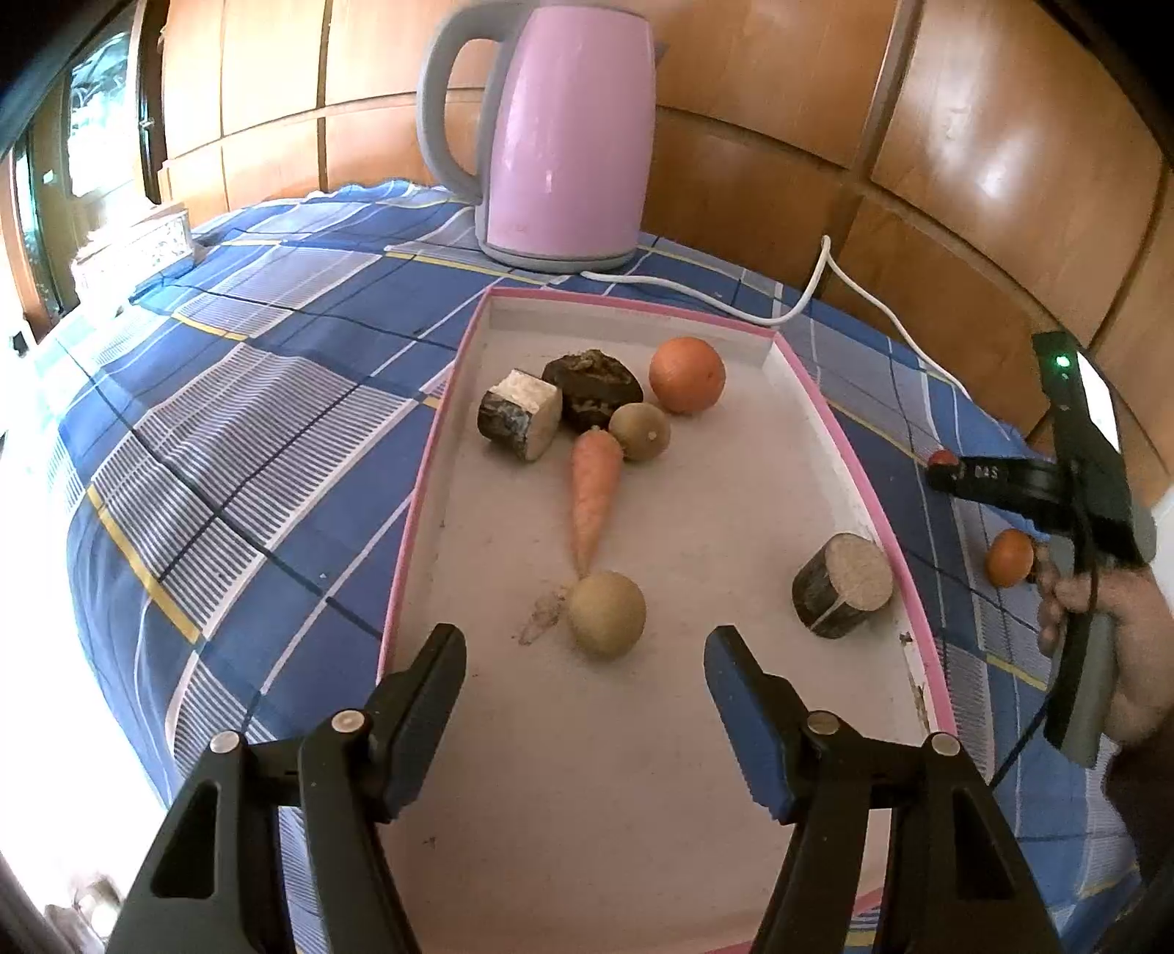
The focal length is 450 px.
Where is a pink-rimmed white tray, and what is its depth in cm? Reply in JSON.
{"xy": [828, 418], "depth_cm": 20.7}
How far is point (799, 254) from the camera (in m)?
0.390
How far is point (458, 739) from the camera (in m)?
0.119
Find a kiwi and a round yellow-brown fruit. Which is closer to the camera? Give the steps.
Kiwi: at (640, 432), depth ≈ 18.3 cm
Round yellow-brown fruit: at (607, 613), depth ≈ 12.9 cm
Compare the depths: 12.9 < 18.3
Closer: round yellow-brown fruit
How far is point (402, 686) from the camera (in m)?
0.081
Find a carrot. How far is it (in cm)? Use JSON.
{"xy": [593, 493], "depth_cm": 16.6}
